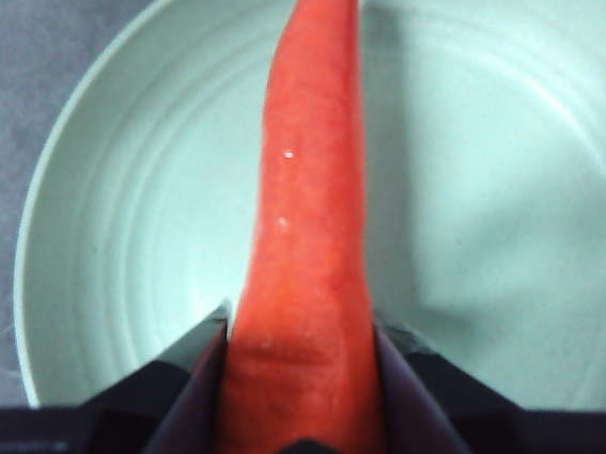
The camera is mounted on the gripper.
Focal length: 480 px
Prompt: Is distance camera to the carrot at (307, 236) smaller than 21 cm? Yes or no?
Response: yes

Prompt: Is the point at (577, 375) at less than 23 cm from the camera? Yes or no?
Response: yes

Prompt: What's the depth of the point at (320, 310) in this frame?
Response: around 9.9 cm

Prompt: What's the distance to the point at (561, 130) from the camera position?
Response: around 14.3 cm

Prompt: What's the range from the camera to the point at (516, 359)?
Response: around 13.8 cm

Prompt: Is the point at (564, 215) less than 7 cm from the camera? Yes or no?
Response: no

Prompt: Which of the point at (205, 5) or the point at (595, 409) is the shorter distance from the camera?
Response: the point at (595, 409)

